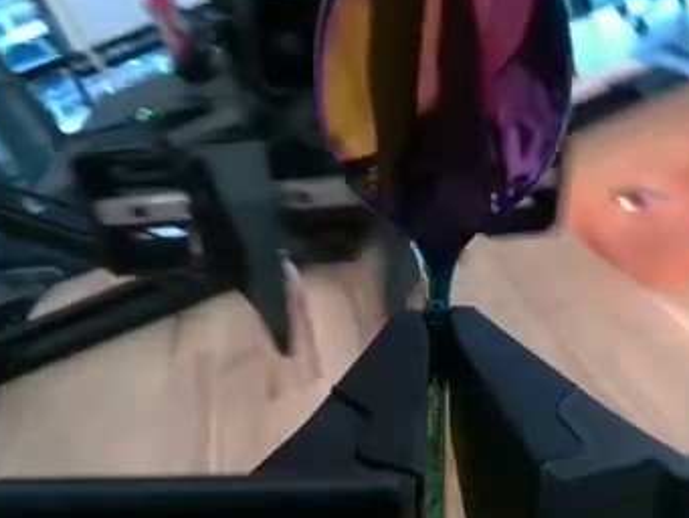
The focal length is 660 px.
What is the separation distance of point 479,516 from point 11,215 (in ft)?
1.93

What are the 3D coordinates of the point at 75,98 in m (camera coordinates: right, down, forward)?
(-1.242, -0.747, 3.058)

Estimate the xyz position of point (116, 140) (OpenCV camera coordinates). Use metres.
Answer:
(-0.082, -0.043, 0.239)

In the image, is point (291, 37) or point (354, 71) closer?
point (354, 71)

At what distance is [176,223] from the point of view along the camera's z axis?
25.1cm

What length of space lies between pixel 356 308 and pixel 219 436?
147 mm

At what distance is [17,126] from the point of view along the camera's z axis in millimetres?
2354

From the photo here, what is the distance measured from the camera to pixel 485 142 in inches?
4.21

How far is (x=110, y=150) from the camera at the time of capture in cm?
23.7

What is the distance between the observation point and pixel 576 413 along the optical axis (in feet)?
0.23

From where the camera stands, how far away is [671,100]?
516 mm

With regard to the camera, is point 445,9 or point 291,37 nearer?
point 445,9

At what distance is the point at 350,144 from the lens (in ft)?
0.36

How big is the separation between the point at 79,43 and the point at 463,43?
3208mm

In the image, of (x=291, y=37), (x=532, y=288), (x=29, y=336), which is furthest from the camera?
(x=29, y=336)

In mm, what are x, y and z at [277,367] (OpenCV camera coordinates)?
(-50, 82, 509)

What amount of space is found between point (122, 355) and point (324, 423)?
1.908 feet

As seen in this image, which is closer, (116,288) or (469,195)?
(469,195)

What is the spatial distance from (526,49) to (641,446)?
64mm

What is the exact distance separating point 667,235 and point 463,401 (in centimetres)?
38.4

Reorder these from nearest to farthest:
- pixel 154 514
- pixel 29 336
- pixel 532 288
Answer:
1. pixel 154 514
2. pixel 532 288
3. pixel 29 336

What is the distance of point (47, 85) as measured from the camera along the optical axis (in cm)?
303.5

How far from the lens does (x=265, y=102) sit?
255mm
